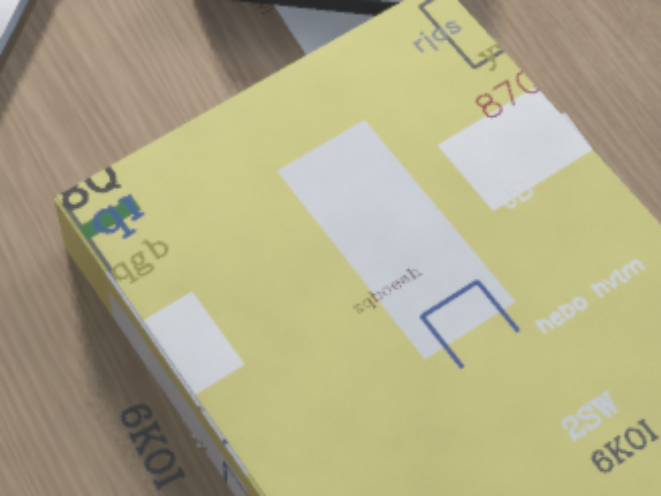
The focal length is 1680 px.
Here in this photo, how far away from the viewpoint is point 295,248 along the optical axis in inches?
20.11

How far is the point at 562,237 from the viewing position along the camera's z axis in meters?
0.52

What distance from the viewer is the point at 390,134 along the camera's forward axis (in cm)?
53.0

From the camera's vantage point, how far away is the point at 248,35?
1.923 ft

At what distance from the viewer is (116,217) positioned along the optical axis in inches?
20.21
